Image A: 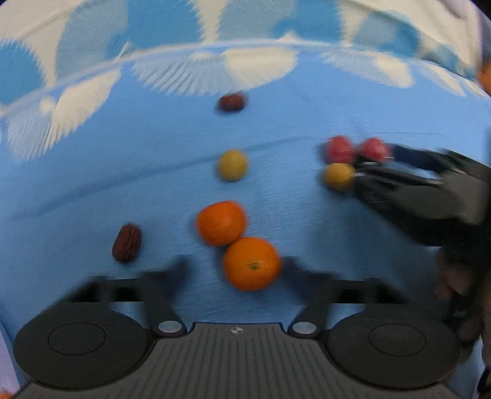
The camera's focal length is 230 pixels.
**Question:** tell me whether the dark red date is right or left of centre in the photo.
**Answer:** left

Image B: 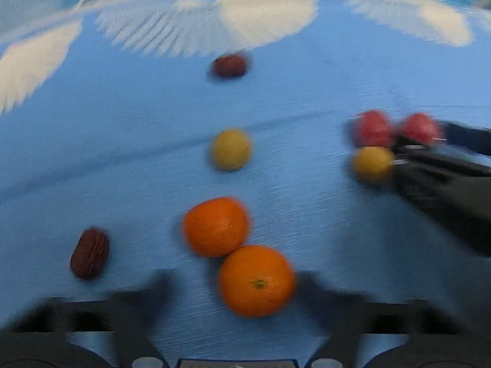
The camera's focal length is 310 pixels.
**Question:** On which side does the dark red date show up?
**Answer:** left

